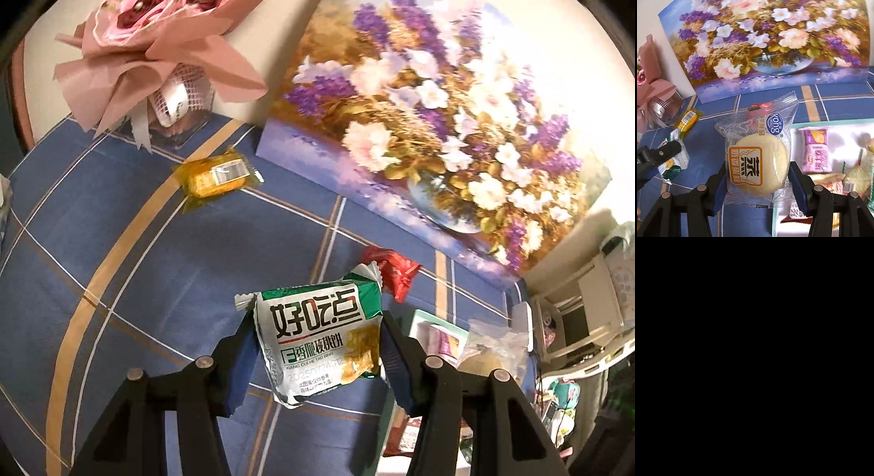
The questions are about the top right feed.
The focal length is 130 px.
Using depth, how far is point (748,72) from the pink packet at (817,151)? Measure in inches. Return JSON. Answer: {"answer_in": 10.8}
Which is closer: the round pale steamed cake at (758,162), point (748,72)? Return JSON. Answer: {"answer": "round pale steamed cake at (758,162)"}
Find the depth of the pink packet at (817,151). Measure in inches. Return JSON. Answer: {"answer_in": 7.6}
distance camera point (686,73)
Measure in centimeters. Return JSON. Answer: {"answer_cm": 36.3}
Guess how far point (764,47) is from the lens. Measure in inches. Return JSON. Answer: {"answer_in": 11.5}
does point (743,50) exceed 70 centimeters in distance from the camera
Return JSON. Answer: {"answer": false}
